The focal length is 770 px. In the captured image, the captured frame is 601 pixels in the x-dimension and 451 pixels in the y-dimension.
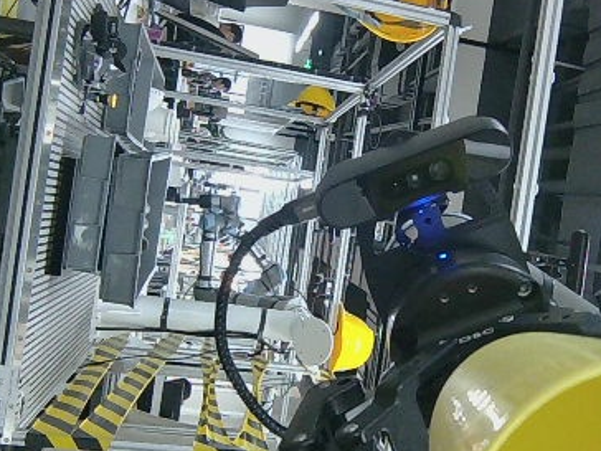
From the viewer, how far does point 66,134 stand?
1.94m

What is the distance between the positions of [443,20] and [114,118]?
969 mm

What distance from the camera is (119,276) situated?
2019 millimetres

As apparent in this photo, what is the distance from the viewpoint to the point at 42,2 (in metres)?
1.77

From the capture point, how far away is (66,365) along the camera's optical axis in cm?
249.2

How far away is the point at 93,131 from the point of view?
2.16 meters

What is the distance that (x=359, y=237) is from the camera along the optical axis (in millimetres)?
343

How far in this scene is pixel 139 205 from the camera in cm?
201.2

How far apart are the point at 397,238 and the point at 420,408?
9.6cm

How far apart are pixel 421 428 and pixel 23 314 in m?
1.72

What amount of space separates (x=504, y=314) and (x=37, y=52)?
1660mm

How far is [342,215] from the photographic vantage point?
0.33 meters

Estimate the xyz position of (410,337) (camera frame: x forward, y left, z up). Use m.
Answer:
(0.307, -0.044, -0.046)

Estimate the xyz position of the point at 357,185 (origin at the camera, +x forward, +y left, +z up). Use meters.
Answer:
(0.318, -0.024, 0.016)

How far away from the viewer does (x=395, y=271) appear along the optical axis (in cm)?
33.5

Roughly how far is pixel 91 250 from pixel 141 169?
238 mm

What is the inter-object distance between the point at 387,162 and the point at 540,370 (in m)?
0.18

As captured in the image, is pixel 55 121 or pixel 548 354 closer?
pixel 548 354

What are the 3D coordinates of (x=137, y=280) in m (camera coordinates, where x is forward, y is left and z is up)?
(2.041, 0.418, -0.142)
